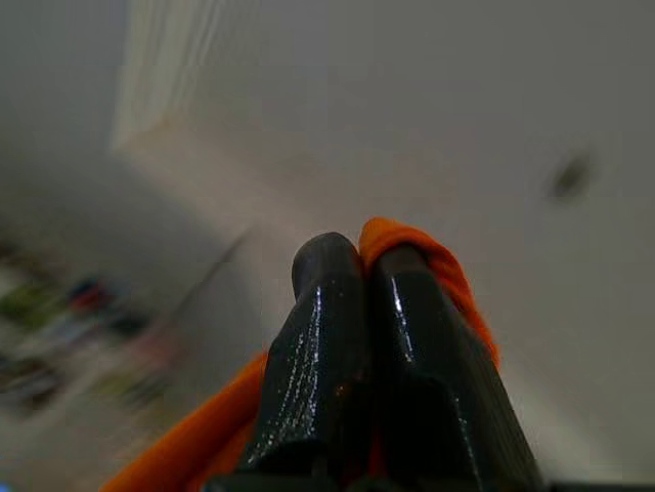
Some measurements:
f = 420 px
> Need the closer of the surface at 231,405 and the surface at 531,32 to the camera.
surface at 231,405
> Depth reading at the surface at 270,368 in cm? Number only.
6.3
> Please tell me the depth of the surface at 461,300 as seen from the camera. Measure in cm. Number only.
8.2
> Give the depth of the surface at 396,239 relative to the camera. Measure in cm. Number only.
8.5
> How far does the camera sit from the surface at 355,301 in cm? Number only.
6.7
